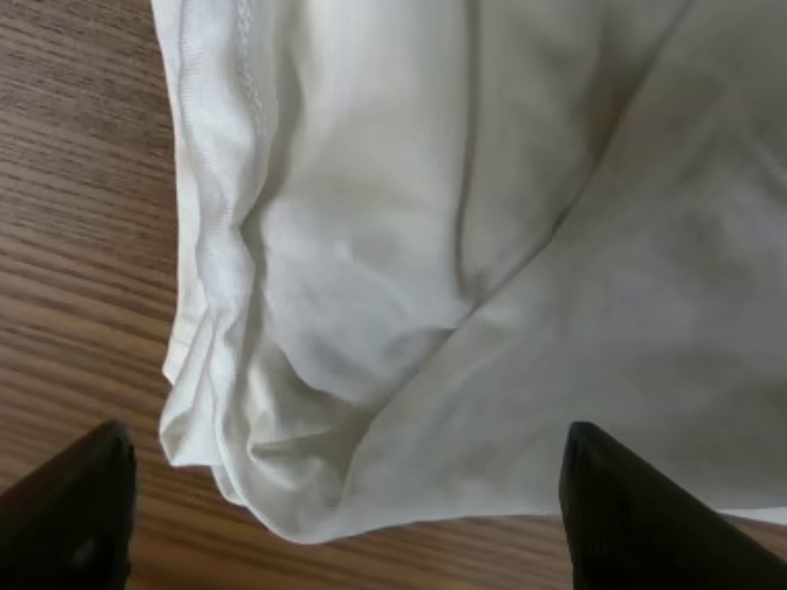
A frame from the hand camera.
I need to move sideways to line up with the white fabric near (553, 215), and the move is 47mm to the right.
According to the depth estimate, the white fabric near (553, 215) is 158mm from the camera.
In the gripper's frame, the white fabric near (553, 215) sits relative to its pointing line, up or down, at 4mm up.
